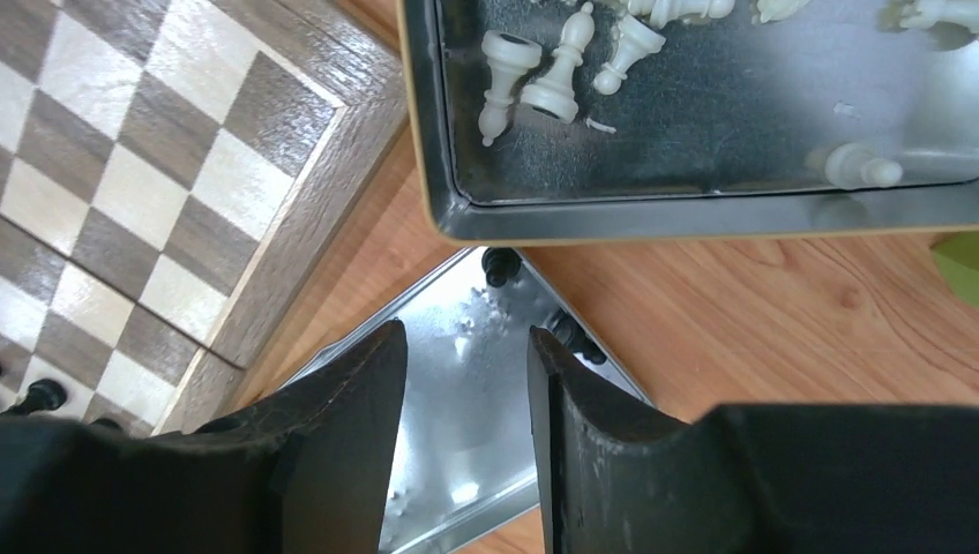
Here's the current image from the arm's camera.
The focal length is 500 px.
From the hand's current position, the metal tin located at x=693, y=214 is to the right.
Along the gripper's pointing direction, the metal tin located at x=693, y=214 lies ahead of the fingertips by 3.8 cm.
